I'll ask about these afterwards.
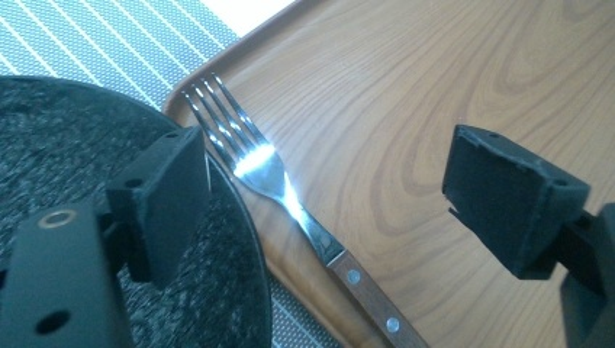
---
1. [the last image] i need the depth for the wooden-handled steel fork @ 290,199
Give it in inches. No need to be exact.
Its depth is about 6in.
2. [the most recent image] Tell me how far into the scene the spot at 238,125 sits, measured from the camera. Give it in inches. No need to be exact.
Close to 6in.
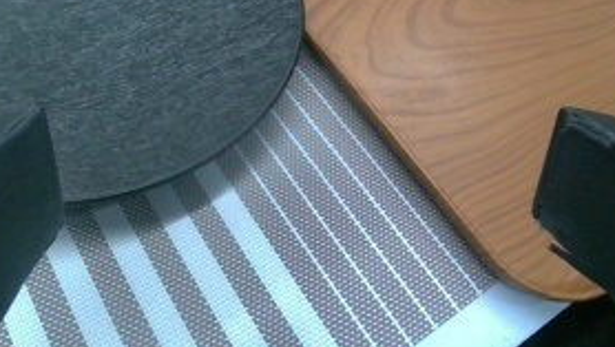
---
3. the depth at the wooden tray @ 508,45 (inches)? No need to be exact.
It's 10in away.
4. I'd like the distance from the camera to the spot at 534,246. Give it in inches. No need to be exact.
8in.
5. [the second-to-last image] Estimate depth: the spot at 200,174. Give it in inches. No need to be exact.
It's 4in away.
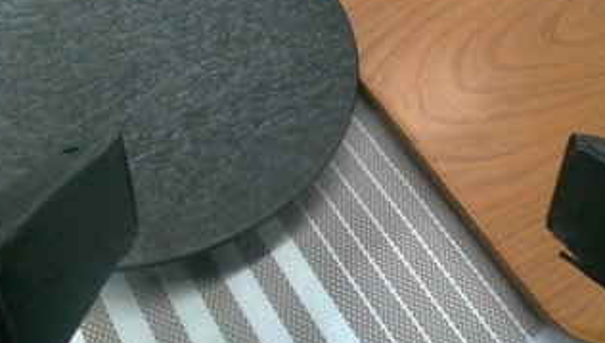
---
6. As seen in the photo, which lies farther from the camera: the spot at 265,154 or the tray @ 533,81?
I think the tray @ 533,81.
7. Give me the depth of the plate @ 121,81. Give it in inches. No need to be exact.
Looks like 8in.
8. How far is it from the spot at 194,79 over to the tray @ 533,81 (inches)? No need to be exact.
I'd say 7in.
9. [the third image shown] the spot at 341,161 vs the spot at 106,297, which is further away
I'd go with the spot at 341,161.
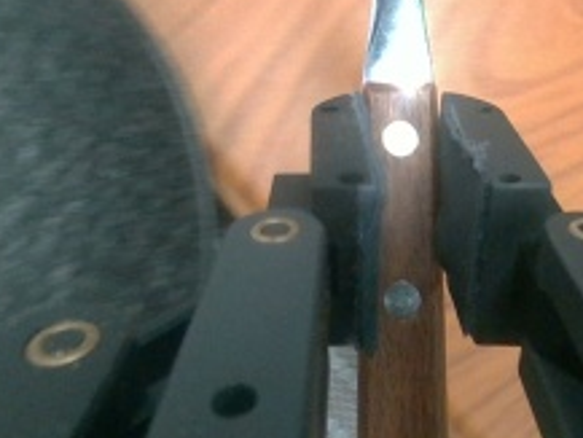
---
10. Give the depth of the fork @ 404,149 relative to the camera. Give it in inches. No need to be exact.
It's 4in away.
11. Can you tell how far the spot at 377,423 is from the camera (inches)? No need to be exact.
I'd say 4in.
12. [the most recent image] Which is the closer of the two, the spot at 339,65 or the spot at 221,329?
Going with the spot at 221,329.
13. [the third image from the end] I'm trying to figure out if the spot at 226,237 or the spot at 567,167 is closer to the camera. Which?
The spot at 567,167 is in front.
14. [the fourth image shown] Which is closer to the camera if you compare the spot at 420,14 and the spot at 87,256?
The spot at 420,14 is closer.
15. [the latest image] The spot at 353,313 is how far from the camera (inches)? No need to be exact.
4in from the camera.
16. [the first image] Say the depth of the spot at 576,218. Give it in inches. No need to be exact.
Its depth is about 3in.
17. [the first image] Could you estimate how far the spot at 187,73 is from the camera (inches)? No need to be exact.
The camera is 7in from the spot at 187,73.
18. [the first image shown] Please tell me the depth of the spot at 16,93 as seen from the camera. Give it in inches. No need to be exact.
Estimated at 5in.
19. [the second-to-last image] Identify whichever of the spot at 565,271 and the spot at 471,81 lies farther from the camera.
The spot at 471,81 is the more distant one.
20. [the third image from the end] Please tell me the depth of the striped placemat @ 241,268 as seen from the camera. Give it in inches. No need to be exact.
Around 8in.
